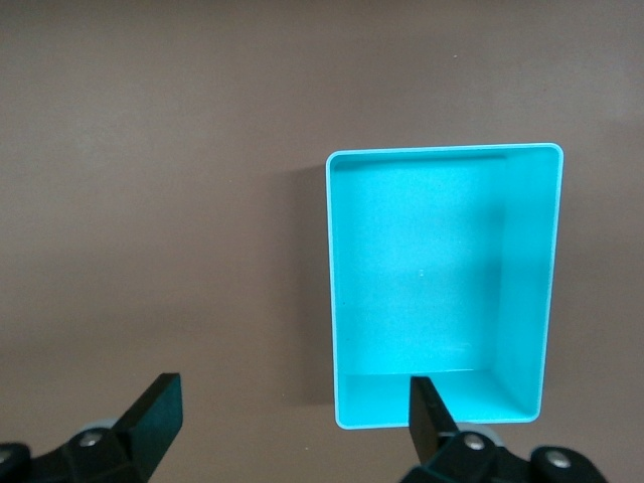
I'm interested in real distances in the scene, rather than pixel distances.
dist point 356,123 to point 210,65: 19.0 cm
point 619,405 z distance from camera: 55.6 cm
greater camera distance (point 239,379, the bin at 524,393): Point 239,379
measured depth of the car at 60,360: Not found
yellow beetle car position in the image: No yellow beetle car in view
